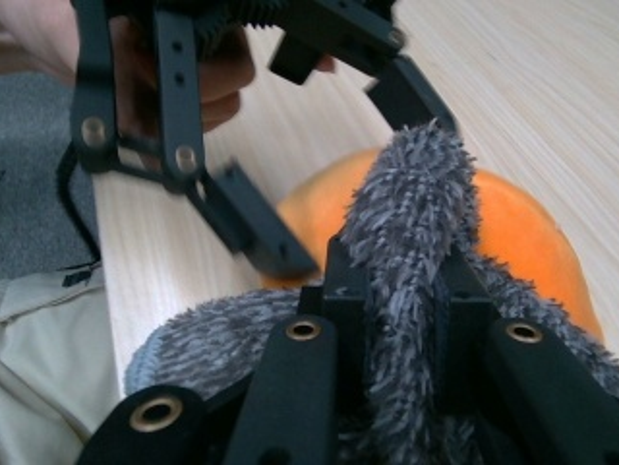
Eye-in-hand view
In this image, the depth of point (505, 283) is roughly 3.6 in.
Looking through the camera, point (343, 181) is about 5.0 in away.
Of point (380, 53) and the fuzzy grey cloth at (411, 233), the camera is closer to the fuzzy grey cloth at (411, 233).
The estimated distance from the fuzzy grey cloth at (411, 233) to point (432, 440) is 1.5 in.
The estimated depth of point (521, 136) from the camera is 12.2 in.
